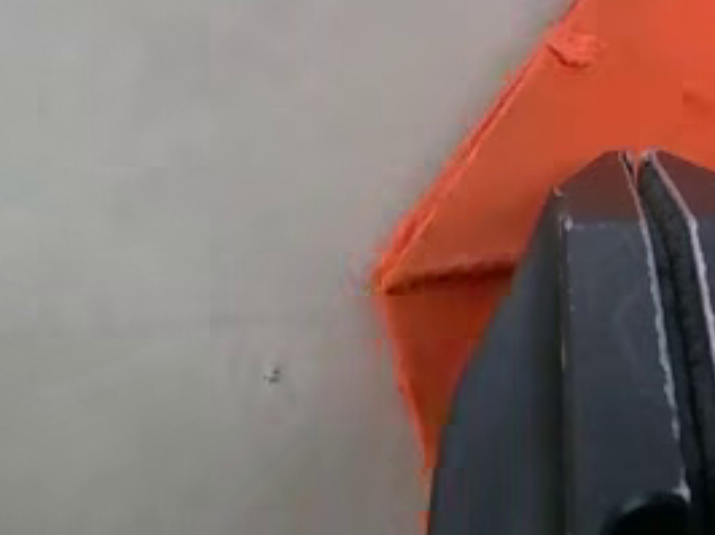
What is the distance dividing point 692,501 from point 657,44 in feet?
0.22

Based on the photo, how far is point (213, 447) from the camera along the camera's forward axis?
10.1cm

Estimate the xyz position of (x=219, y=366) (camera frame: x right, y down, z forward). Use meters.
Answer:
(-0.012, 0.009, 0.104)

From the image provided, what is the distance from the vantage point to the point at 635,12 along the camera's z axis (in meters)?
0.12

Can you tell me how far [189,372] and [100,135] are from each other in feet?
0.10

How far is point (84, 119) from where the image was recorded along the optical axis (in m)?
0.12

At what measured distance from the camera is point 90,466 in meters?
0.10

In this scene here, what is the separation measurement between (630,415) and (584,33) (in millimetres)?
64

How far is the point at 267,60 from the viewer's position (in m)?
0.12

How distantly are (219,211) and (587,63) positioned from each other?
4.1cm

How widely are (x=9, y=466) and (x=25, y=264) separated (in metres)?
0.02

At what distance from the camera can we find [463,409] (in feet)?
0.22

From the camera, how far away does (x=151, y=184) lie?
114mm

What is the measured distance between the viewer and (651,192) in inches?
3.18

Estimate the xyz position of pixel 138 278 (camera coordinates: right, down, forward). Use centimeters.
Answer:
(-2.1, 0.1, 10.8)

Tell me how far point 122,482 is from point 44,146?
0.04 metres

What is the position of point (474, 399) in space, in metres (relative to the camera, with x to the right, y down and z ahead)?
(0.007, 0.008, 0.067)

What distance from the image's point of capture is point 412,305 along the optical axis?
0.331 ft
